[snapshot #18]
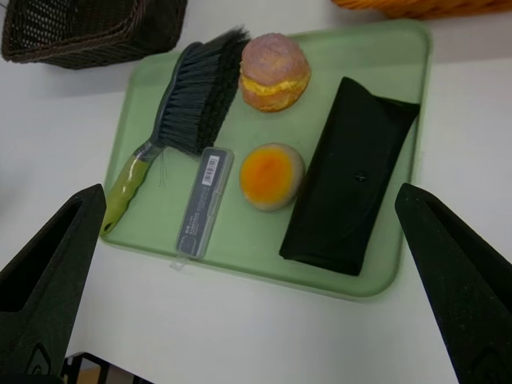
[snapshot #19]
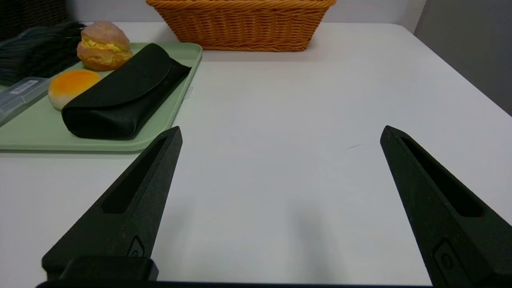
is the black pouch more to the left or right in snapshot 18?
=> right
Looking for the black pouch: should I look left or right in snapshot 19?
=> left
